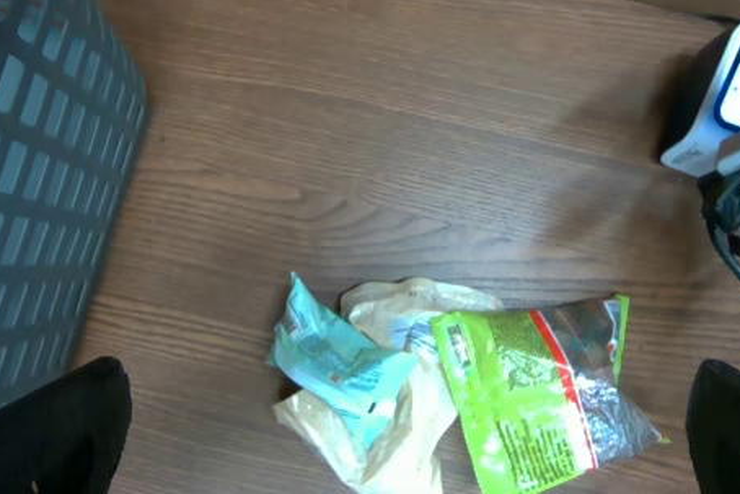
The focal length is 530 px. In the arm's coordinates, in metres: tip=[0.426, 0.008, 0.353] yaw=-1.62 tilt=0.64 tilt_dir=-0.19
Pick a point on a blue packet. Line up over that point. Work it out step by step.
Blue packet: pixel (351, 370)
Going straight down, the gripper lands at: (356, 317)
Offset right in the picture ≈ -0.004 m
Offset up in the picture ≈ -0.035 m
Picture right, in the arm's axes = (cos(yaw), sin(yaw)) = (cos(-1.62), sin(-1.62)) = (-0.049, -0.999)
Picture up, in the arm's axes = (-sin(yaw), cos(yaw)) = (0.999, -0.049)
Move = offset right × picture right + offset up × picture up = -0.004 × (-0.049, -0.999) + (-0.035) × (0.999, -0.049) = (-0.035, 0.006) m
Target = tip + move = (0.426, 0.008) + (-0.035, 0.006) = (0.391, 0.014) m
Length of the move = √((-0.035)² + 0.006²) = 0.036 m
Lined up before the move (within 0.02 m)? 0.036 ≥ 0.02, so no
